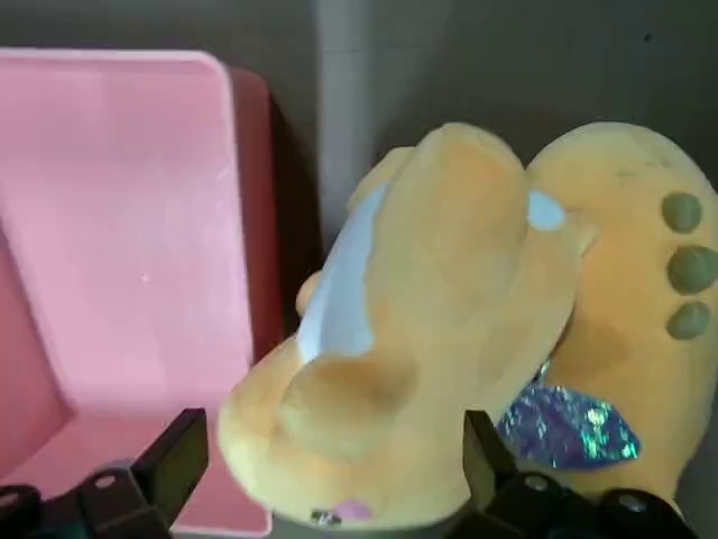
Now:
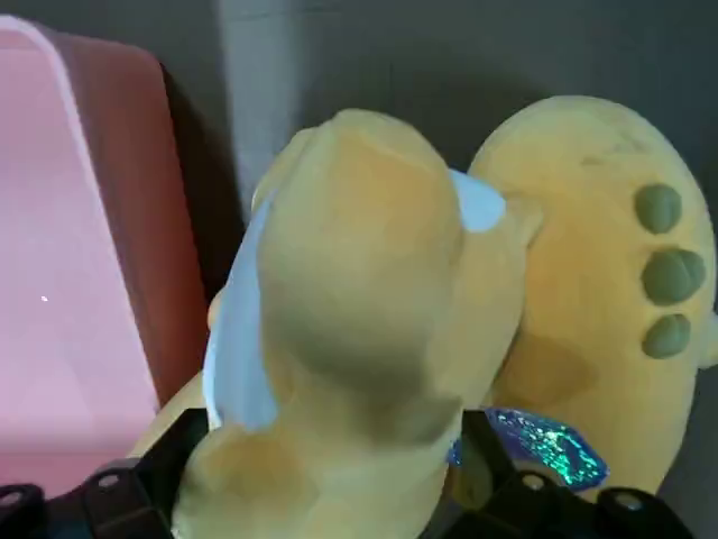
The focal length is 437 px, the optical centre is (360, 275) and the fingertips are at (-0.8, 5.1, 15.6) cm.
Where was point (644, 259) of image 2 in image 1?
[669, 254]
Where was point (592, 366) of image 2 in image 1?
[624, 343]
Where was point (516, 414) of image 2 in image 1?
[561, 392]
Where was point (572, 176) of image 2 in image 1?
[611, 185]
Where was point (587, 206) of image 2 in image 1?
[621, 209]
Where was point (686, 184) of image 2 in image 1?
[705, 194]
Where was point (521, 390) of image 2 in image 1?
[567, 368]
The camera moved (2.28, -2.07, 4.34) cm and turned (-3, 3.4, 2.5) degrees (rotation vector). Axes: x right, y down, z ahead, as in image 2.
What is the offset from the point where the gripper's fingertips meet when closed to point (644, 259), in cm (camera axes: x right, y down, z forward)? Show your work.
Match in image 1: (669, 254)
Lens distortion: small
With the camera's turn undone = (669, 254) rotated by (3, -3.4, -2.5) degrees = (631, 220)
Parallax in y = 220 − 259 = -39 px
Pixels from centre = 220 − 275 = -55 px
Depth = (focal length × move down − pixels from centre × move ahead) / parallax = (437 × (-2.07) − (-55) × 4.34) / (-39) = (-904.59 − (-238.7)) / (-39) = -665.89 / (-39) = 17.1 cm
Right of the camera = (x − centre x) × depth / focal length = (644 − 360) × 17.1 / 437 = 11.1 cm
Down from the camera = (y − centre y) × depth / focal length = (259 − 275) × 17.1 / 437 = -0.6 cm
Offset = (right, down, depth) − fingertips = (11.1, -0.6, 17.1) − (-0.8, 5.1, 15.6) = (11.9, -5.7, 1.5) cm
Between the fingers? no
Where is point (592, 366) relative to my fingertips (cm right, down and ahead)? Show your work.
Match in image 1: (624, 343)
Lens distortion: small
With the camera's turn undone = (624, 343) rotated by (3, -3.4, -2.5) degrees = (590, 307)
Parallax in y = 307 − 366 = -59 px
Pixels from centre = 307 − 275 = 32 px
Depth = (focal length × move down − pixels from centre × move ahead) / parallax = (437 × (-2.07) − 32 × 4.34) / (-59) = (-904.59 − 138.88) / (-59) = -1043.47 / (-59) = 17.7 cm
Right of the camera = (x − centre x) × depth / focal length = (592 − 360) × 17.7 / 437 = 9.4 cm
Down from the camera = (y − centre y) × depth / focal length = (366 − 275) × 17.7 / 437 = 3.7 cm
Offset = (right, down, depth) − fingertips = (9.4, 3.7, 17.7) − (-0.8, 5.1, 15.6) = (10.2, -1.4, 2.1) cm
Between the fingers? no
